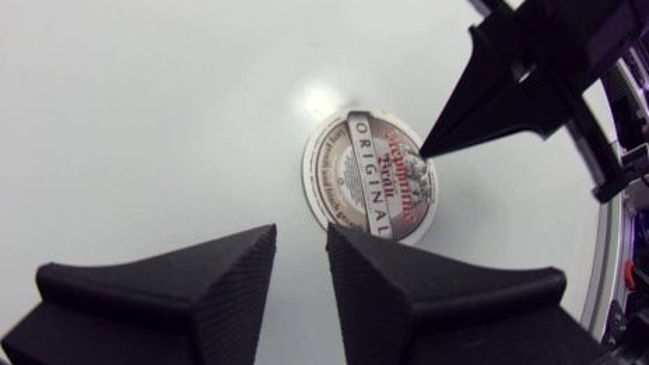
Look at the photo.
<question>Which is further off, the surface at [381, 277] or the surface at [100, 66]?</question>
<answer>the surface at [100, 66]</answer>
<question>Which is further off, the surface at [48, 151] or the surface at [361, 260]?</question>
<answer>the surface at [48, 151]</answer>
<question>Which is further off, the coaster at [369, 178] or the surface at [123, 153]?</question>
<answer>the coaster at [369, 178]</answer>
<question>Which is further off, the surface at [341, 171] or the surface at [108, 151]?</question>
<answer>the surface at [341, 171]</answer>
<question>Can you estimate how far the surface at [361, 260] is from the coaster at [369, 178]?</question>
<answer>125 millimetres</answer>
